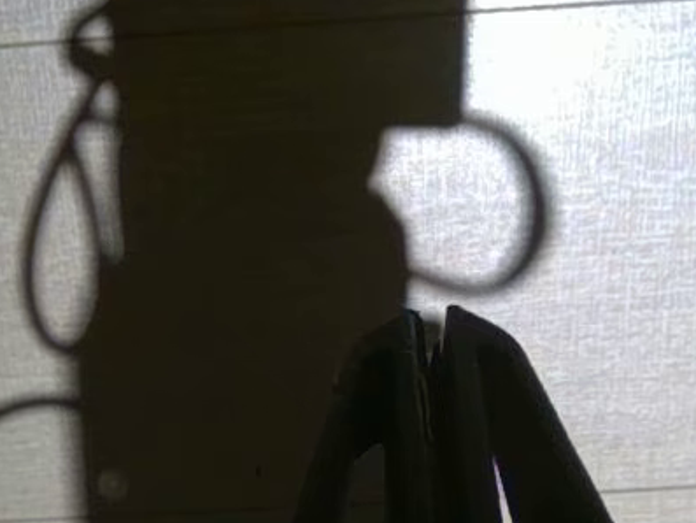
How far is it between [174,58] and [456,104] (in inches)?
4.19

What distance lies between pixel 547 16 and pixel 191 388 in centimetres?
20.2

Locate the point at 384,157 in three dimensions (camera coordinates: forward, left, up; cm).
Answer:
(44.4, -1.4, 3.9)

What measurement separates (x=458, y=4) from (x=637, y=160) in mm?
90

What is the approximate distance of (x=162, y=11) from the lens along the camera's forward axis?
1.409ft

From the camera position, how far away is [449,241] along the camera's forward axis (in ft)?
1.485

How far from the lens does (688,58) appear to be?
17.03 inches

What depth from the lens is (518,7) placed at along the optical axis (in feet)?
1.405

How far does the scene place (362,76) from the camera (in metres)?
0.435

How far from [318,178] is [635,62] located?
0.410ft

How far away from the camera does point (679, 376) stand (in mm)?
469

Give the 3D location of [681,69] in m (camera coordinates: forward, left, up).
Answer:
(0.434, -0.123, 0.070)

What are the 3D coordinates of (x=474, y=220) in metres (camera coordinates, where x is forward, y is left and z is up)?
(0.450, -0.049, 0.015)

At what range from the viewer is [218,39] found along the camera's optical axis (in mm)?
432

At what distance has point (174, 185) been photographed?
44.7 cm

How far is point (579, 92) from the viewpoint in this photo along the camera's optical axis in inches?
17.17

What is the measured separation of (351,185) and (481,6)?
0.265ft
